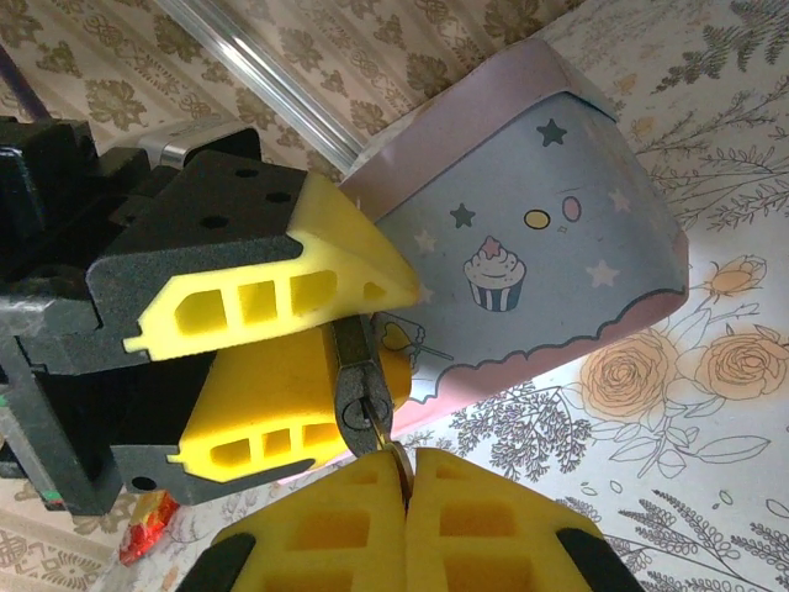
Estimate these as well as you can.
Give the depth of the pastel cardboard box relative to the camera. The pastel cardboard box has a depth from the camera of 12.0 centimetres.
